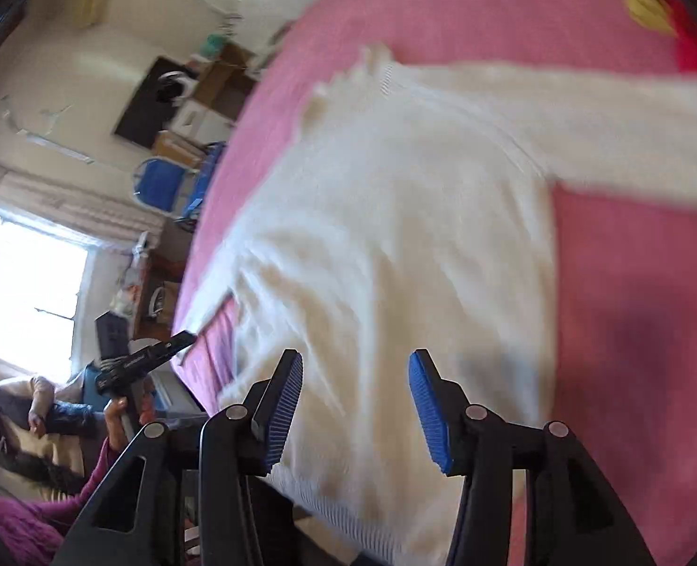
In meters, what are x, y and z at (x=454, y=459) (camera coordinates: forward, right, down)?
(0.066, 0.029, 0.049)

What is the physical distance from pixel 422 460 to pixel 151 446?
7.83 inches

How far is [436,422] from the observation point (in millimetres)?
84

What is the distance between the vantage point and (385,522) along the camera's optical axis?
7.36 inches

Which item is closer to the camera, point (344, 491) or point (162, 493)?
point (162, 493)

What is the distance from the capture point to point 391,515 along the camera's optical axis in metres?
0.187

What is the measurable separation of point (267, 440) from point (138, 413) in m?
0.334

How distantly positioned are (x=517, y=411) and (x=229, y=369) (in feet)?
1.418

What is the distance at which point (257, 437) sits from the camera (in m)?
0.074

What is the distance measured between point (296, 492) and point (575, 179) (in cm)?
41.0

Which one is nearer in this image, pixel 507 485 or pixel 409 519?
pixel 507 485

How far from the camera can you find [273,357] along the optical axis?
34.3 cm

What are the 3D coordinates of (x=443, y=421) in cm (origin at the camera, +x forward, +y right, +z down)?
(7.8, 2.9, 4.3)

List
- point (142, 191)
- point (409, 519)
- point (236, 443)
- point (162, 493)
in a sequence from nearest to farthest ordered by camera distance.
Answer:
point (162, 493) → point (236, 443) → point (409, 519) → point (142, 191)

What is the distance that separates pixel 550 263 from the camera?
0.164m

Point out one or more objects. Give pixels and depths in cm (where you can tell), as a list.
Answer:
- bright window (27, 288)
- blue chair (163, 181): 129.5 cm
- sweater (380, 227)

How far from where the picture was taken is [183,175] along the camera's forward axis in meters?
1.389

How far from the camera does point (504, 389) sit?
0.169 m
